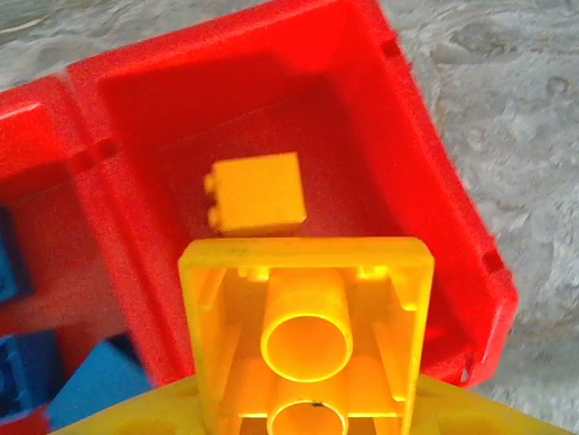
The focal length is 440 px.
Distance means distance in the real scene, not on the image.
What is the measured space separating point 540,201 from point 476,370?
11.4cm

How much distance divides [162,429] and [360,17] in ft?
0.524

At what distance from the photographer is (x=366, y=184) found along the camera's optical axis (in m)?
0.228

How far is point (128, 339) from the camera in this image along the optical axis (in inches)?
8.37

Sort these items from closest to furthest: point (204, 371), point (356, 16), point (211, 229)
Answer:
1. point (204, 371)
2. point (356, 16)
3. point (211, 229)

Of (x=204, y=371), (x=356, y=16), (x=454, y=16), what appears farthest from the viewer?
(x=454, y=16)

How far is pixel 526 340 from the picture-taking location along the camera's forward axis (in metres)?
0.234

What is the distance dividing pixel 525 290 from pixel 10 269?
10.36 inches

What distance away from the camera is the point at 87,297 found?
220 millimetres

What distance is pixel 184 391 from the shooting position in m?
0.077

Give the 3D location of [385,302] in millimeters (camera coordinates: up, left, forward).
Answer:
(-13, -15, 68)

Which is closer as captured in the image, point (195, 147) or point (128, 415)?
point (128, 415)

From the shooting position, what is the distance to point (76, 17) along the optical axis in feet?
0.803

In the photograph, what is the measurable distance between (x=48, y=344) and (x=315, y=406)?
0.180 m

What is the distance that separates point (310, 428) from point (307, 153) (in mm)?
184

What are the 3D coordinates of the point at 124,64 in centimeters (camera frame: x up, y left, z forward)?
(5.5, 5.9, 16.0)

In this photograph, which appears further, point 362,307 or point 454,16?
point 454,16

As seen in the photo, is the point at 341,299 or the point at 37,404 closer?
the point at 341,299

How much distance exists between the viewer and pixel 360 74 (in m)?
0.191

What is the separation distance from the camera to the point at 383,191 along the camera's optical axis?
0.704 feet

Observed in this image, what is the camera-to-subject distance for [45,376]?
19.2 centimetres

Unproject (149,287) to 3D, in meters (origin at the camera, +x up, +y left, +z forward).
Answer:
(-0.024, 0.048, 0.150)

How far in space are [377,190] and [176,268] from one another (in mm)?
111
